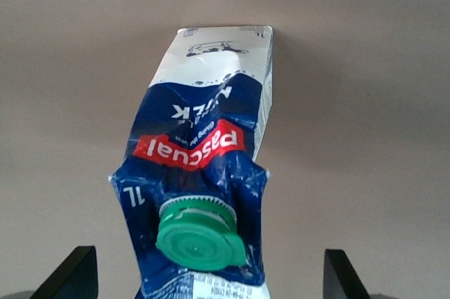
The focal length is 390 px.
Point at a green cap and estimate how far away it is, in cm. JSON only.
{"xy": [199, 236], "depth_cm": 14.1}
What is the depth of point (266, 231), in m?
0.411
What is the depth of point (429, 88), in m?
0.316
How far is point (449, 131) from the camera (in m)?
0.335
